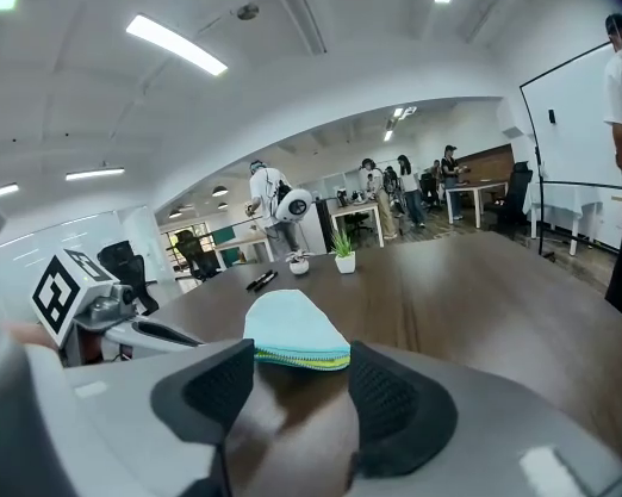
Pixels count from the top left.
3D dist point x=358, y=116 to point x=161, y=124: 397.4 cm
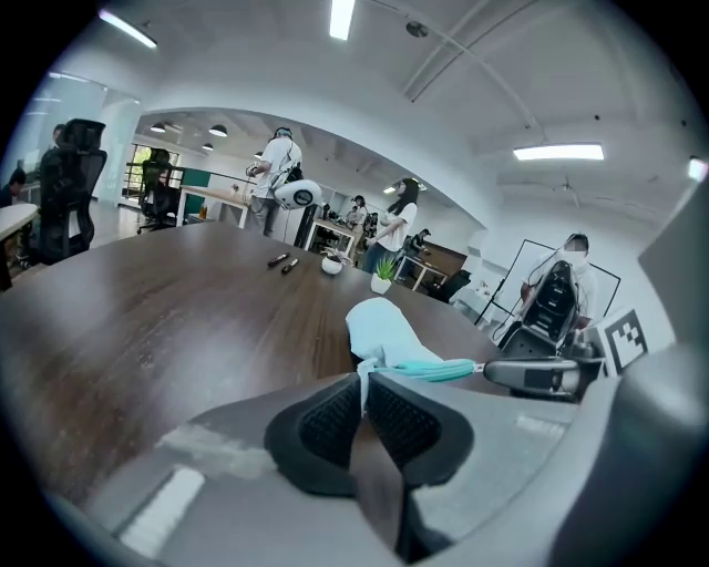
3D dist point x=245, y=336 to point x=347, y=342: 14.8 cm
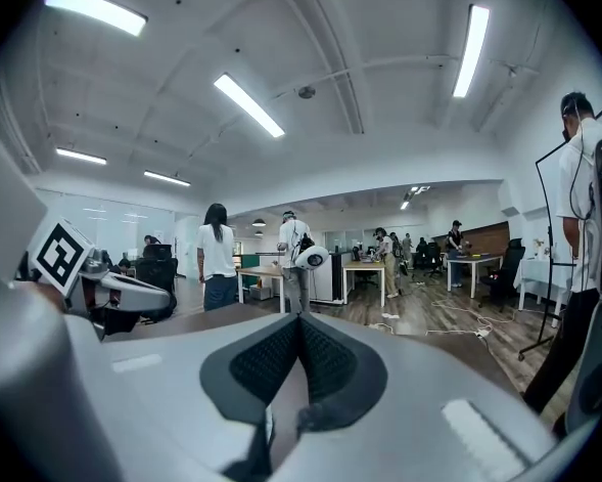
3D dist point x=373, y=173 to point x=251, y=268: 280.5 cm
